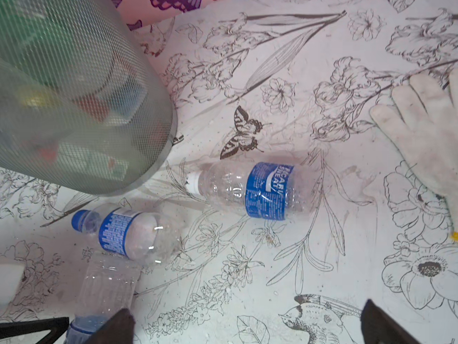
If you sort the white-capped bottle at (x=266, y=190) and the white glove at (x=454, y=146) by x ascending, which is at index 0, the white glove at (x=454, y=146) or the white-capped bottle at (x=266, y=190)?
the white-capped bottle

Held up as a printed transparency and seen from its printed side, which side of the white-capped bottle at (x=266, y=190) would the white glove at (x=454, y=146) be on, right or left?
right

